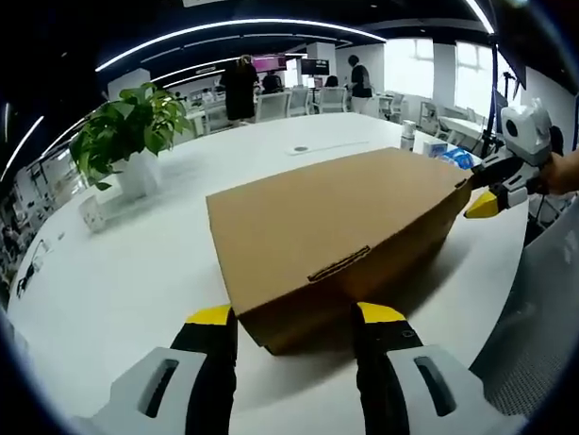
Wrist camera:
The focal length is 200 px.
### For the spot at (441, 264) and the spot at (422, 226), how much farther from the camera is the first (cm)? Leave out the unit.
7.2

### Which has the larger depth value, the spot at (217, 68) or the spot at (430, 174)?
spot at (217, 68)

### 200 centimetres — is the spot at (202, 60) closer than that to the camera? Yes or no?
No.

